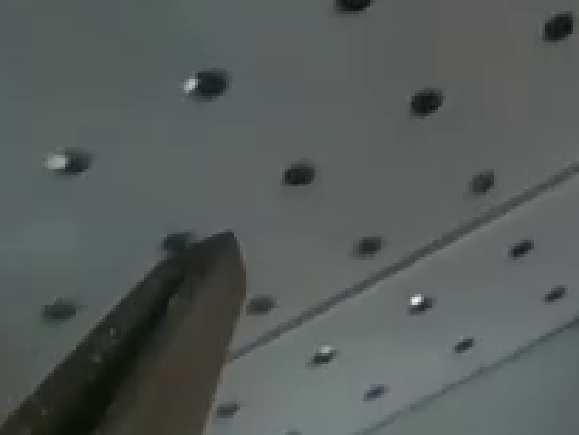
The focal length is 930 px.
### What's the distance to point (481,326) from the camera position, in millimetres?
209

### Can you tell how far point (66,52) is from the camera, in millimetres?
137

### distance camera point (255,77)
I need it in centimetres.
15

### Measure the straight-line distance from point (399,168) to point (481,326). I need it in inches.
2

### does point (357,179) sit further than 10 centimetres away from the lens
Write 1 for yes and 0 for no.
1

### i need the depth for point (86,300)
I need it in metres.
0.17

